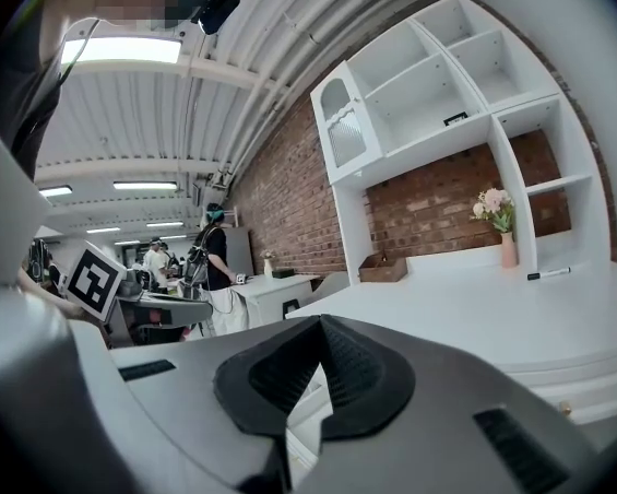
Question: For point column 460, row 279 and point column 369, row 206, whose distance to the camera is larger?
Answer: point column 369, row 206

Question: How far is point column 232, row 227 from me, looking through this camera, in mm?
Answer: 2395

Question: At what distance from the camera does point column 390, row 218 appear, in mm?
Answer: 865

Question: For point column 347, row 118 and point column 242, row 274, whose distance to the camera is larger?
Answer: point column 242, row 274

